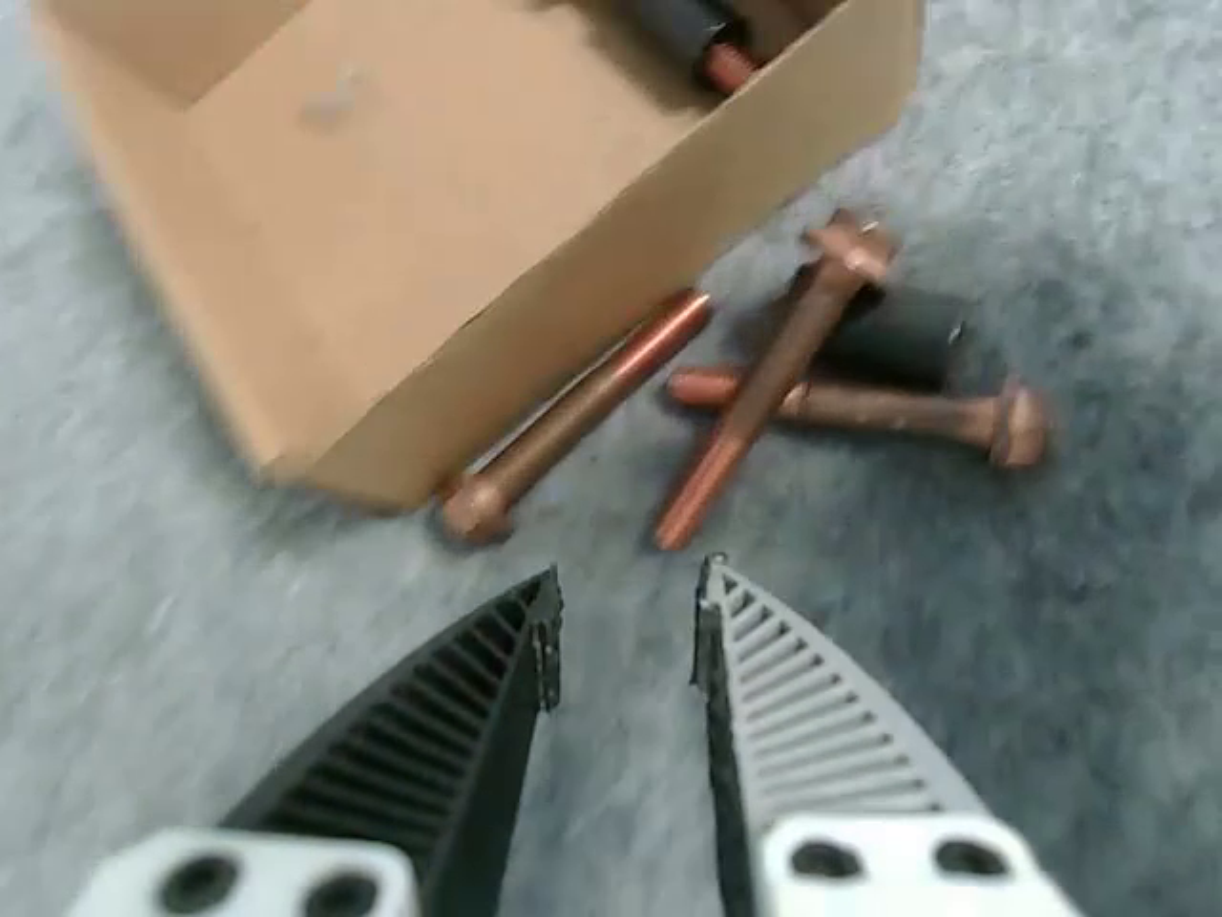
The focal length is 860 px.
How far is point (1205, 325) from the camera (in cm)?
16.4
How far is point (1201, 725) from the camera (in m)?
0.15
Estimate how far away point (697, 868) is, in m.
0.17
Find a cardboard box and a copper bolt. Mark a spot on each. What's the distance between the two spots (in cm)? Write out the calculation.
Cardboard box: at (396, 211), depth ≈ 22.8 cm
Copper bolt: at (478, 505), depth ≈ 18.7 cm
Difference in the image plane ≈ 8.1 cm
Depth difference = 22.8 - 18.7 = 4.1 cm
Total distance = √(difference in the image plane² + depth difference²) = √(8.1² + 4.1²) = 9.1 cm
